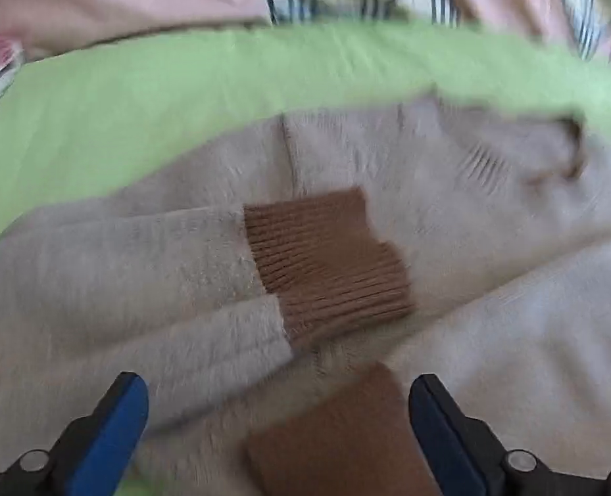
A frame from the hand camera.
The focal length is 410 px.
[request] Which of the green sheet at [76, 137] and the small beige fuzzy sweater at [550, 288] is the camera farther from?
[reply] The green sheet.
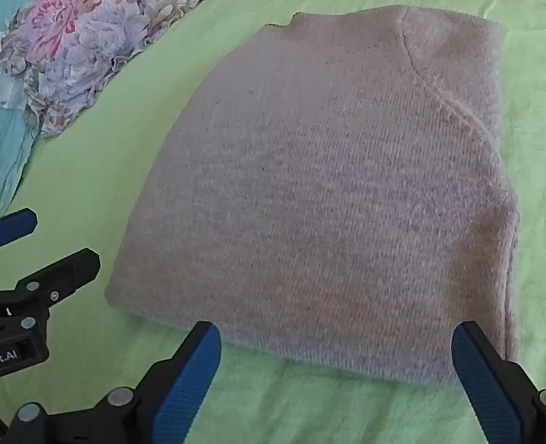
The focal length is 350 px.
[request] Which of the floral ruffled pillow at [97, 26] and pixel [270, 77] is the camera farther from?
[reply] The floral ruffled pillow at [97, 26].
